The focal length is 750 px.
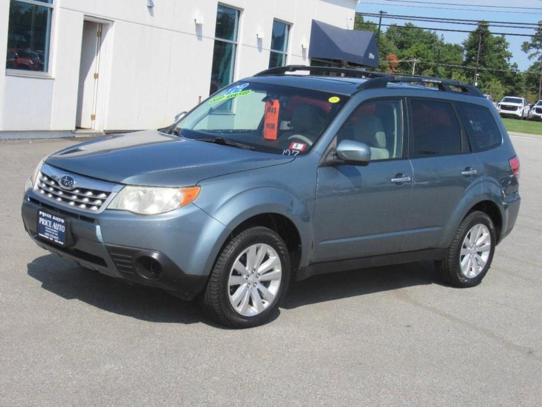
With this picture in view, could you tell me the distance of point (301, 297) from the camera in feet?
20.9

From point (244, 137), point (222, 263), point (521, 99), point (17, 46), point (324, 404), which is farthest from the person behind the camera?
point (521, 99)

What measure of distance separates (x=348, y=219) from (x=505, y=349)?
1528 millimetres

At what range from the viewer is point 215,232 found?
4938 mm

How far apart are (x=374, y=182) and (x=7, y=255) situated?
3.24 metres

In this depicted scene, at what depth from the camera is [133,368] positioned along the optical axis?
4449 millimetres

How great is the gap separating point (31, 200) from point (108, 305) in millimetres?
949

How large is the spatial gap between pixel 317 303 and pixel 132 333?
181cm

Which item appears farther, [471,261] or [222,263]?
[471,261]

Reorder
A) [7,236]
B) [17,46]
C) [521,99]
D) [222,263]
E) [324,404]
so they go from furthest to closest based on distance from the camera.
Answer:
1. [521,99]
2. [17,46]
3. [7,236]
4. [222,263]
5. [324,404]

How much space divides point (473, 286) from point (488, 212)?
751 mm

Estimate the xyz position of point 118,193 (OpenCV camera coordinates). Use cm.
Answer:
(-100, -6, 489)

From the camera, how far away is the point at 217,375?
4484mm

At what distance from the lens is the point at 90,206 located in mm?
4980

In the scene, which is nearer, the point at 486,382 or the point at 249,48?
the point at 486,382

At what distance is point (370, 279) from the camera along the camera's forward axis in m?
7.28

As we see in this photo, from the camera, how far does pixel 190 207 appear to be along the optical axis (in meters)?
4.87

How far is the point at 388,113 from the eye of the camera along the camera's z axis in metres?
6.39

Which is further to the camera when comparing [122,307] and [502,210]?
[502,210]

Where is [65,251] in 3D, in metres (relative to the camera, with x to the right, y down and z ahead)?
(-1.42, 0.33, 5.16)

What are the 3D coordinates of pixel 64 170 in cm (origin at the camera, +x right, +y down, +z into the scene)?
(-145, -23, 527)

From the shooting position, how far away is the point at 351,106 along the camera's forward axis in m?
6.00

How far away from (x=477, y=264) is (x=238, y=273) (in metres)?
3.03
